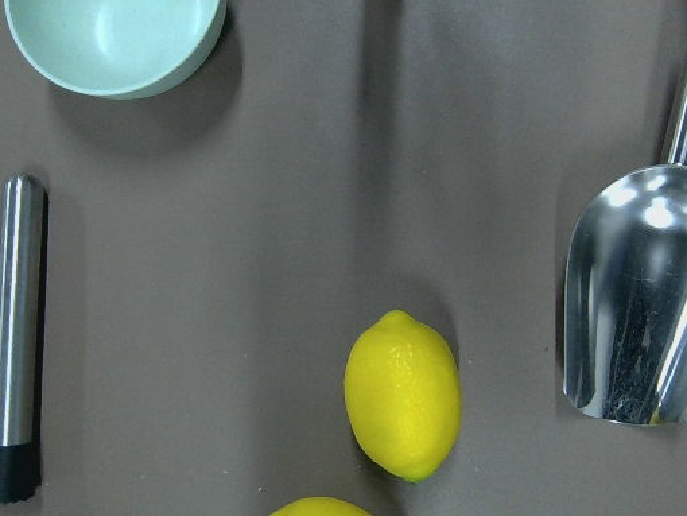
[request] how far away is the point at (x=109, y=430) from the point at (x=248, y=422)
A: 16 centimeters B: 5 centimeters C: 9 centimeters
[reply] C
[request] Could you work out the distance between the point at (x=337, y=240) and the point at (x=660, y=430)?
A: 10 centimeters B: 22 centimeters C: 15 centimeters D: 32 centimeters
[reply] B
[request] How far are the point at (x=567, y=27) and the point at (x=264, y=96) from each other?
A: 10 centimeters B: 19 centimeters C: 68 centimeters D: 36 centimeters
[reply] B
